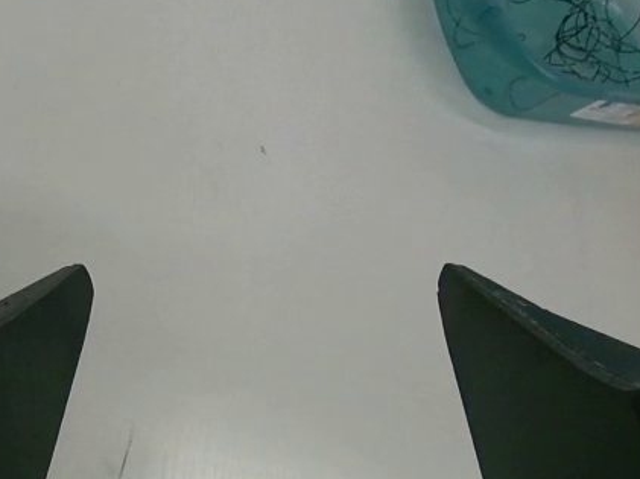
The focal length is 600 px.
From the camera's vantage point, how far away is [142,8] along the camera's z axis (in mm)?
441

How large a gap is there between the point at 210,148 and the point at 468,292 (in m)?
0.314

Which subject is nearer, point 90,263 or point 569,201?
point 90,263

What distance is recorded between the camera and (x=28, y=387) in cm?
10.8

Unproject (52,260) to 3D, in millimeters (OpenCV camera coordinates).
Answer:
(-158, 13, 340)

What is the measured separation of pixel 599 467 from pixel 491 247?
42.3 centimetres

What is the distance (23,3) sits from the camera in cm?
39.9

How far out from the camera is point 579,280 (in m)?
0.521

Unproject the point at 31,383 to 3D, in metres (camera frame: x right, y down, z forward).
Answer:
(-0.055, 0.027, 0.109)

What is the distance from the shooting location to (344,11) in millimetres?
534

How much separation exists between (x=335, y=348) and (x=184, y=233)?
0.124 m

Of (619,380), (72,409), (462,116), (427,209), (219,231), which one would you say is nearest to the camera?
(619,380)

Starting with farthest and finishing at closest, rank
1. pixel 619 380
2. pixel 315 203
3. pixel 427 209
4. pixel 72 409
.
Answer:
pixel 427 209, pixel 315 203, pixel 72 409, pixel 619 380

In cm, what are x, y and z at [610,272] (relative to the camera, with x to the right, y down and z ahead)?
(25.2, 2.8, 54.1)

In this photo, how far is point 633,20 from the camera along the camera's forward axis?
73.1cm

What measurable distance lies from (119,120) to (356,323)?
0.697 feet

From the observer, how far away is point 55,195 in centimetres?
35.5

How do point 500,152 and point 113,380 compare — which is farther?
point 500,152

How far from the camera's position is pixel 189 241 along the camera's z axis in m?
0.382

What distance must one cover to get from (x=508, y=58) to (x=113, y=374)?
1.273 feet

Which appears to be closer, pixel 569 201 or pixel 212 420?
pixel 212 420

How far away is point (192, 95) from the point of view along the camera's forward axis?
1.406ft

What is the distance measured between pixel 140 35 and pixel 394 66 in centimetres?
22.4
